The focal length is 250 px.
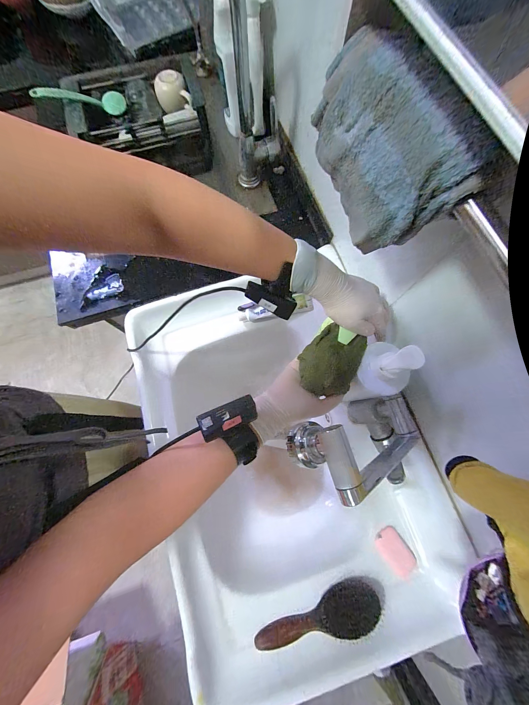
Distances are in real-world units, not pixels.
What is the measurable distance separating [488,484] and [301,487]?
404mm

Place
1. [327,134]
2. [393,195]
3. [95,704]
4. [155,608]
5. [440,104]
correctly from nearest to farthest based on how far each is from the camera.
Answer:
[440,104] → [393,195] → [327,134] → [95,704] → [155,608]

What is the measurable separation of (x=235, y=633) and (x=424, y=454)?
44.0 centimetres

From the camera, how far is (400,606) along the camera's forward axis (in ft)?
1.307

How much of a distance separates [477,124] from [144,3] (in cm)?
110.5

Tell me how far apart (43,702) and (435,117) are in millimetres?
1501

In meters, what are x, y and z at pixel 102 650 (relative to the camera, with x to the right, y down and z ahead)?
(-0.546, 1.003, 0.836)

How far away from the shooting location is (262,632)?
0.414 m

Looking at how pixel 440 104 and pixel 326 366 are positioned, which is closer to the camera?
pixel 440 104

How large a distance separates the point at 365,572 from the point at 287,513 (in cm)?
16.9

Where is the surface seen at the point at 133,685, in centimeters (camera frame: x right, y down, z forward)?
(-48.0, 122.3, 91.1)

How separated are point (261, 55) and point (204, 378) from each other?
716mm

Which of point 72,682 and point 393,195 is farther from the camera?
point 72,682

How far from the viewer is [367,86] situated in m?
0.203

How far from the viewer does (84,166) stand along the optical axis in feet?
0.606

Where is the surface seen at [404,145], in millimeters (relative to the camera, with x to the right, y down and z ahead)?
(104, -154, 185)

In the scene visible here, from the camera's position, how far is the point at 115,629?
0.990 m

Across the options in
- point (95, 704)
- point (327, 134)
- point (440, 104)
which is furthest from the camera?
point (95, 704)

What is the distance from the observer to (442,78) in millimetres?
166

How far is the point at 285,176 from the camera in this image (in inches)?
24.33

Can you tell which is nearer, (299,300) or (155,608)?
(299,300)

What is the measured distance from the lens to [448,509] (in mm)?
410

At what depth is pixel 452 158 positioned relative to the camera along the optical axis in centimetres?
16.6
